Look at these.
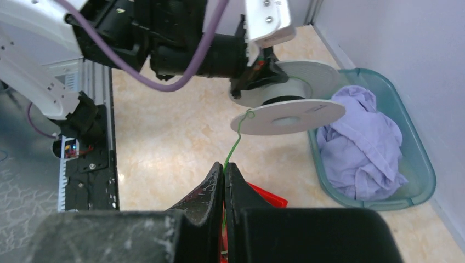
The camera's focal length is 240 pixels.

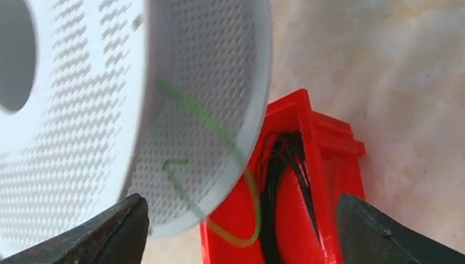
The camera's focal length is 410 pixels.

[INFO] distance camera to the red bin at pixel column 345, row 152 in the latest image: 30 cm
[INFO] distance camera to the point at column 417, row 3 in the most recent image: 31 cm
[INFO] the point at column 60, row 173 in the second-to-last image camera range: 58 cm
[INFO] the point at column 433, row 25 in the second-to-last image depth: 49 cm
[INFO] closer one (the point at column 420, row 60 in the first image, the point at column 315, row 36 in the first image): the point at column 420, row 60 in the first image
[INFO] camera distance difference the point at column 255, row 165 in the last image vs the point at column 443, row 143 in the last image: 9 cm
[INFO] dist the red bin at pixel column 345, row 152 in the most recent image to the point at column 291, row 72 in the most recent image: 12 cm
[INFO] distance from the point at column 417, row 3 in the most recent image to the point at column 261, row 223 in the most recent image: 22 cm
